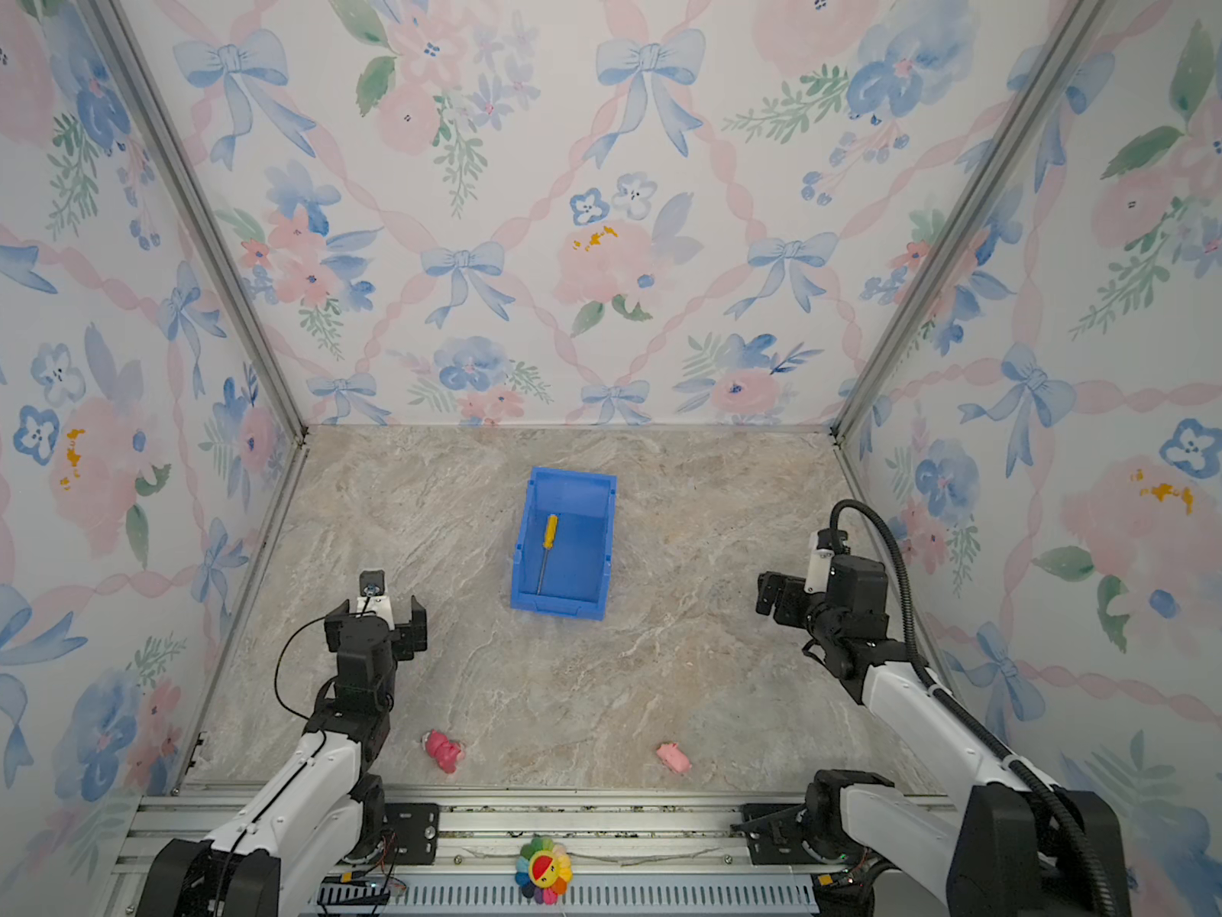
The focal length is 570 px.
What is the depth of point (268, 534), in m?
1.113
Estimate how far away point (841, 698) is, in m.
0.871
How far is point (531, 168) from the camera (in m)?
0.865
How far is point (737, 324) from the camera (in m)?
1.061
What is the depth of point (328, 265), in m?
0.974
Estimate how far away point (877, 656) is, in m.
0.613
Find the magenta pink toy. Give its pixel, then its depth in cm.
(447, 754), 79.1 cm
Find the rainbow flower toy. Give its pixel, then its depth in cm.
(541, 857), 73.0 cm
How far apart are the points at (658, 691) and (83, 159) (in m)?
1.033
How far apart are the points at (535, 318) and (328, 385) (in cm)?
45.7
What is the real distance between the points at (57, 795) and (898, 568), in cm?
95.8
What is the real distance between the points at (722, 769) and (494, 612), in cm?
41.6
